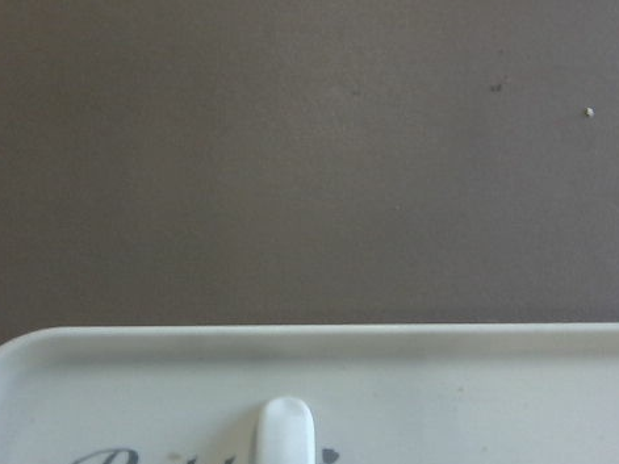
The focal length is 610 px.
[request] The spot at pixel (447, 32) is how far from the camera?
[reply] Close to 0.240 m.
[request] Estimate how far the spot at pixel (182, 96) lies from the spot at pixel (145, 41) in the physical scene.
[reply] The distance is about 0.026 m.
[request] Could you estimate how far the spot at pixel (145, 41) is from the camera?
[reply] Approximately 0.225 m.
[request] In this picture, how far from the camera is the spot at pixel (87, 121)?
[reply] 0.215 m or so.
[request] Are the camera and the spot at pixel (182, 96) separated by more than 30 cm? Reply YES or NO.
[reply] NO
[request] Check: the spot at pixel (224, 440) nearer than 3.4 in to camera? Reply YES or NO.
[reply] NO
